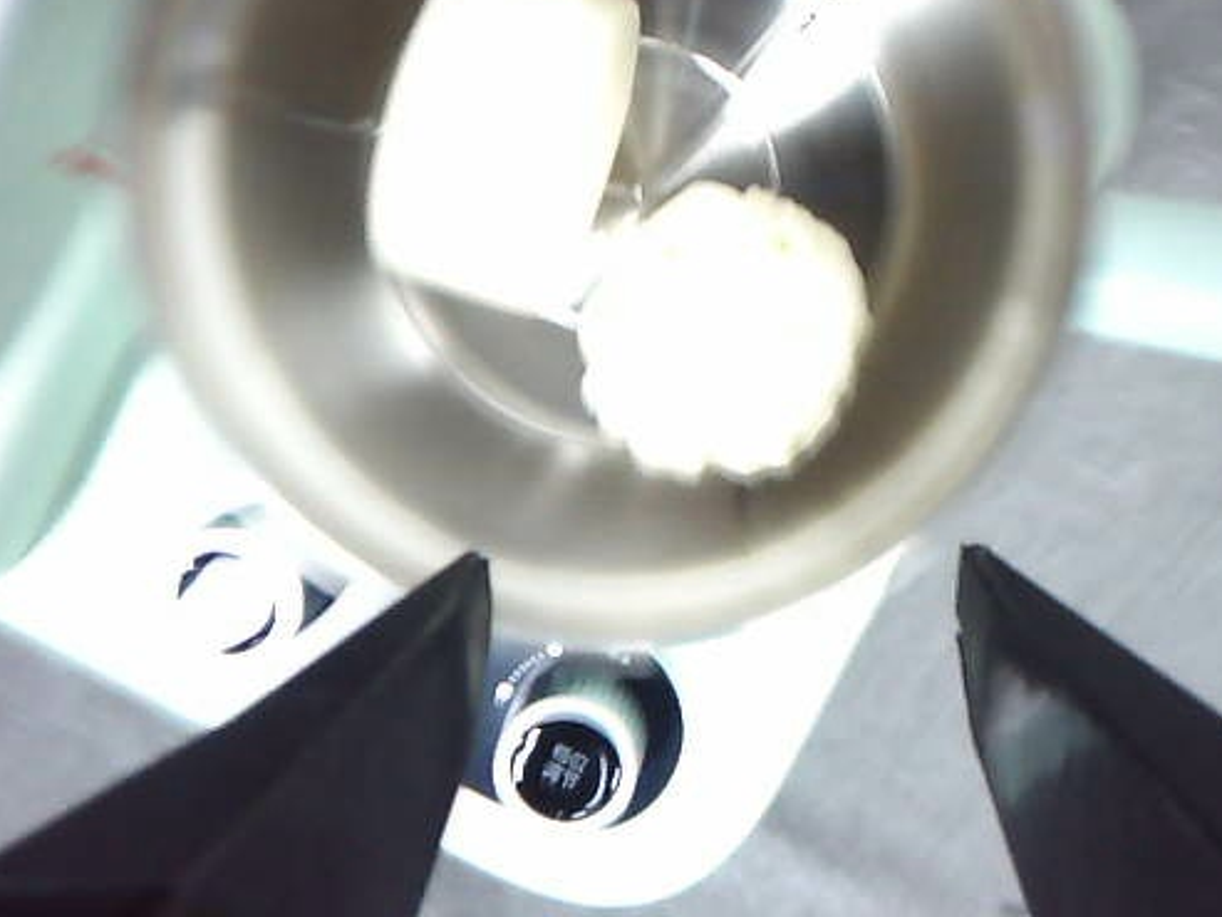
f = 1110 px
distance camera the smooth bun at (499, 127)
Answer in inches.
About 7.3 in
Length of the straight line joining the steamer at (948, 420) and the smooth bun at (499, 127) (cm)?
About 8.8 cm
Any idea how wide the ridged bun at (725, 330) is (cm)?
About 5.0 cm
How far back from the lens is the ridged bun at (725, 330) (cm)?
About 19.6 cm
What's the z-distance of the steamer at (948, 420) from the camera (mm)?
About 181 mm
